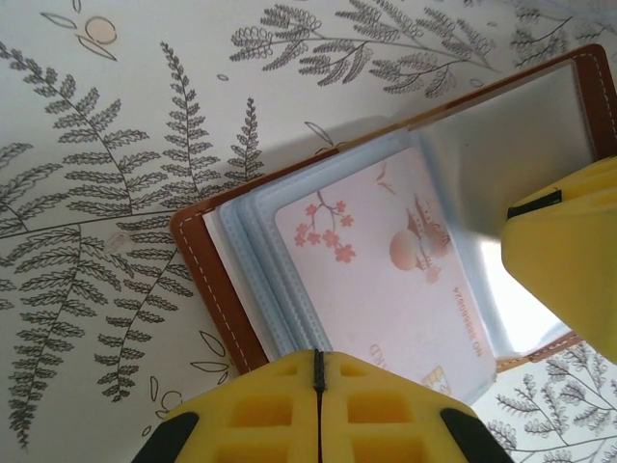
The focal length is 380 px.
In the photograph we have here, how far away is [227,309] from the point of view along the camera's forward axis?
0.107 meters

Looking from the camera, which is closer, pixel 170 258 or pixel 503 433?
pixel 170 258

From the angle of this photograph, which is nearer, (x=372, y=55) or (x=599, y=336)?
(x=599, y=336)

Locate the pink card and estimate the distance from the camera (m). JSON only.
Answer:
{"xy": [387, 270], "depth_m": 0.114}

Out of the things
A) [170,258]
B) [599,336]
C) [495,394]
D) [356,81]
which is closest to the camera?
[599,336]

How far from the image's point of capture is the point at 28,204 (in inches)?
3.72

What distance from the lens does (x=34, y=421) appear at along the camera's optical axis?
95 millimetres

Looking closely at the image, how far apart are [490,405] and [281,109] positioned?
14.1cm

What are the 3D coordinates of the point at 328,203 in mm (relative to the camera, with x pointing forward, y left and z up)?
(106, -5, 8)

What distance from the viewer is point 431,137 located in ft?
0.389

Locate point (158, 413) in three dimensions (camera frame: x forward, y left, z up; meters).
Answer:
(0.105, 0.043, -0.051)

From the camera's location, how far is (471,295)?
129mm

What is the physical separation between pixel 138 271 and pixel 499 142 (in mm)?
118

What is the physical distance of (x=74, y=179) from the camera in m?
0.098

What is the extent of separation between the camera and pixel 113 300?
102 mm

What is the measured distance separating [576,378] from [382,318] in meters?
0.124

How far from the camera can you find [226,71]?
0.373ft

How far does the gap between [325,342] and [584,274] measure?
6.5 centimetres
